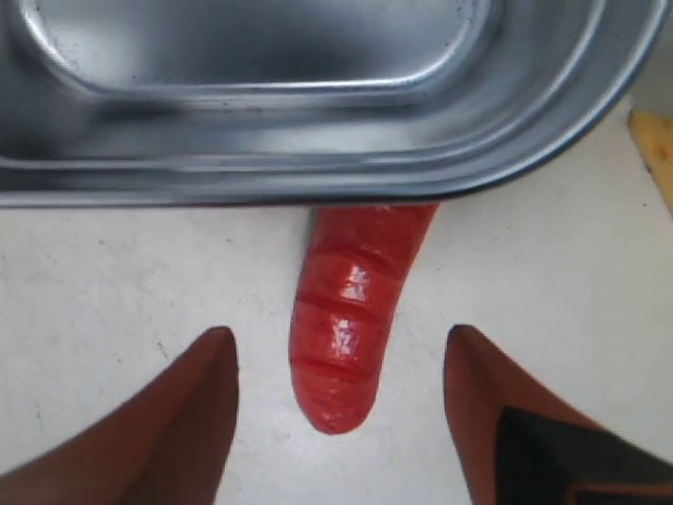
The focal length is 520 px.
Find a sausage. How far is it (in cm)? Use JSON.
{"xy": [363, 247], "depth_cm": 12.2}
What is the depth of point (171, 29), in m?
0.14
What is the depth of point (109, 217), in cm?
15.5
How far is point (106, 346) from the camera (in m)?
0.17
